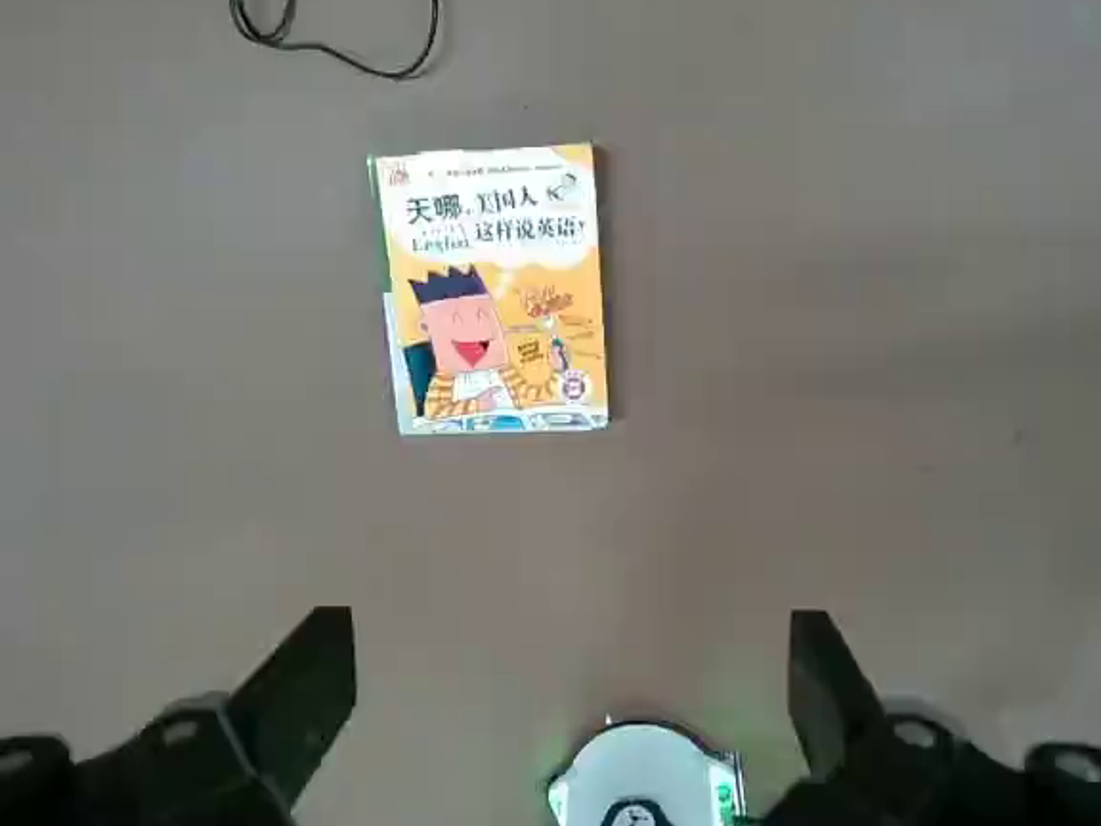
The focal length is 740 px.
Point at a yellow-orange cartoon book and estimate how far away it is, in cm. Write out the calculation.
Location: (494, 291)
Endpoints: (481, 151), (497, 431)
Size in pixels = √((497 − 481)² + (431 − 151)²) = 280 px
Physical size ≈ 23.5 cm
Depth = focal length × physical size / size in pixels = 740 × 23.5 / 280 = 62.1 cm
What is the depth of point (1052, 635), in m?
0.716
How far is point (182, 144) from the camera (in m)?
0.620
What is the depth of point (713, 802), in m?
0.718
